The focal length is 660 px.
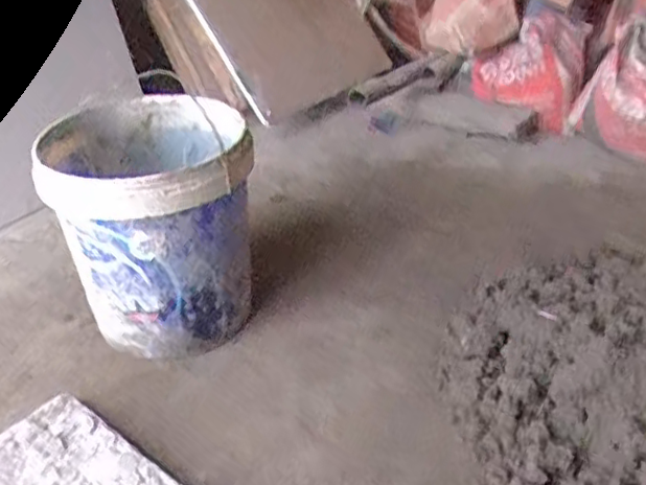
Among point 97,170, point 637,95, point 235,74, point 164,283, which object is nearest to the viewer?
point 164,283

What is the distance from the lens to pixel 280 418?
2.959 feet

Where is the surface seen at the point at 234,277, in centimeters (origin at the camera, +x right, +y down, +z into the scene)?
(-13.2, 5.2, 97.9)

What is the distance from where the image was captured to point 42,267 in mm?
1190

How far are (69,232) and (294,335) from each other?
1.197 ft

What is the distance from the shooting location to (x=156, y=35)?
158.9 centimetres

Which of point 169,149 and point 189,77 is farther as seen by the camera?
point 189,77

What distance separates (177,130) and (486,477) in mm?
675

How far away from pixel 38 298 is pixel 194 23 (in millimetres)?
754

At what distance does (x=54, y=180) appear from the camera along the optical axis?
83.3 centimetres

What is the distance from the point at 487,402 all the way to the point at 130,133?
667 millimetres

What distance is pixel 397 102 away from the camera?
1653 millimetres

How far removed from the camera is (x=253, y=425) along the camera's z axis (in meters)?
0.890

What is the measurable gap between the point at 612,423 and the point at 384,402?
0.957 ft

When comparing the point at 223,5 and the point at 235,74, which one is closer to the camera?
the point at 235,74

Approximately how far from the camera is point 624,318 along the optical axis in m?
0.872

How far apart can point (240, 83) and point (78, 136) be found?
0.601m

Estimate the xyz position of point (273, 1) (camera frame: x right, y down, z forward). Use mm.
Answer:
(-126, -612, 1665)

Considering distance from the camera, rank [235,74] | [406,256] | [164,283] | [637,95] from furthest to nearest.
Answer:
[235,74], [637,95], [406,256], [164,283]

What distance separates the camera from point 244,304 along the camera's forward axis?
1.024 metres

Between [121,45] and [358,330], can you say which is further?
[121,45]

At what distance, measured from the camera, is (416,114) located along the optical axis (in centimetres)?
169.5

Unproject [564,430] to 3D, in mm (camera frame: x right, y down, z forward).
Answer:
(306, 237, 827)
